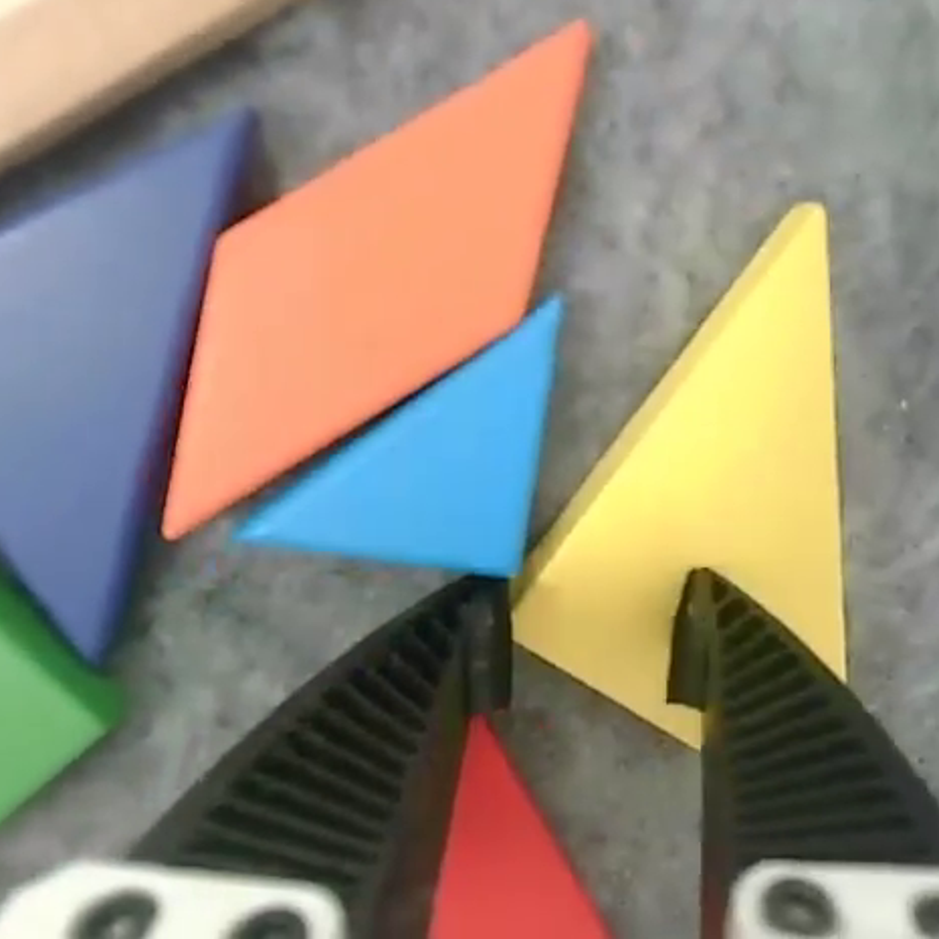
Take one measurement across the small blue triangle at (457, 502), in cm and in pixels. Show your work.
Real size: about 2.6 cm
Edges: (393, 412), (511, 576)
Apparent size = sqrt((511 - 393)^2 + (576 - 412)^2) = 202 px
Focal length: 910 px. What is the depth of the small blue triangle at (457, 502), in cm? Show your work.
Depth = focal length * real size / apparent size = 910 * 2.6 / 202 = 11.7 cm
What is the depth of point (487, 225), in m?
0.105
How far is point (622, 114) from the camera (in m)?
0.114
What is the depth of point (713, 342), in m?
0.119
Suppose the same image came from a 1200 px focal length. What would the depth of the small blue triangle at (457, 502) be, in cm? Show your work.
Depth = focal length * real size / apparent size = 1200 * 2.6 / 202 = 15.4 cm
